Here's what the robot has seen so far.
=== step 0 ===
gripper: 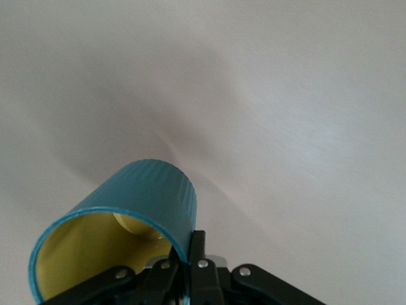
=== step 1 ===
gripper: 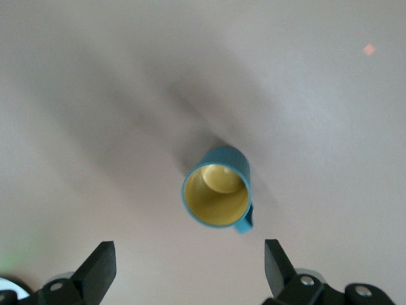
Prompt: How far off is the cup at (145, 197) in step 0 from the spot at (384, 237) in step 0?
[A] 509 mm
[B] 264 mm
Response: B

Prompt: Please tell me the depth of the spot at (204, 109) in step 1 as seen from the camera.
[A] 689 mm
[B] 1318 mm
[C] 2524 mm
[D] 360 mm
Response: D

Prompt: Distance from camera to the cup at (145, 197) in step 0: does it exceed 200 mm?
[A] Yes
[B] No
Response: B

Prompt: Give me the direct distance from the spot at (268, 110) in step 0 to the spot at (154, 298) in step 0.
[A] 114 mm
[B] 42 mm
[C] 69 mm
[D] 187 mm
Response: D

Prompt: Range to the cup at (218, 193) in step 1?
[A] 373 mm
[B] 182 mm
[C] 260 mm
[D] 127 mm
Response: A

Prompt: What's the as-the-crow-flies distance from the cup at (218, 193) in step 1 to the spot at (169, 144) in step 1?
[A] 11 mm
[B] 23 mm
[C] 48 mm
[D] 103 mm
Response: D

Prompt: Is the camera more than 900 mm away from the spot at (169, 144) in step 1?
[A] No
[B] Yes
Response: A

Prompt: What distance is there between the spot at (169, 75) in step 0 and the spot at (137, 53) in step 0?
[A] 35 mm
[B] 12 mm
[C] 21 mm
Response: A

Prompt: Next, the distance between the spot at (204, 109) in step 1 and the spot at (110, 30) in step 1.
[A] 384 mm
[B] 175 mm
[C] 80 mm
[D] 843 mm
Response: B

